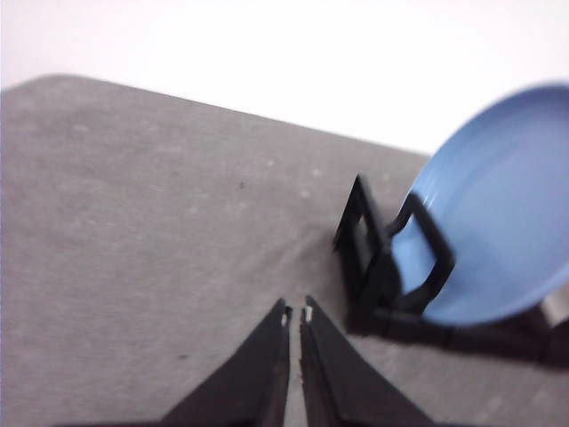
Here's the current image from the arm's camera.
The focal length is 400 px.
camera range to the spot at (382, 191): 558 millimetres
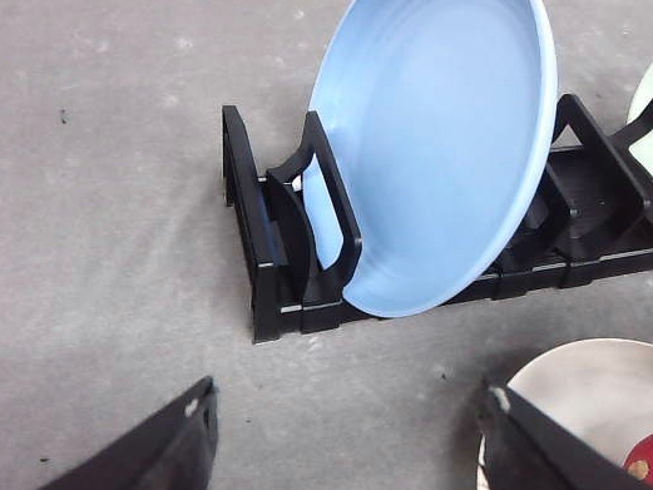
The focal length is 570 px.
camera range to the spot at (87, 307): 342 millimetres
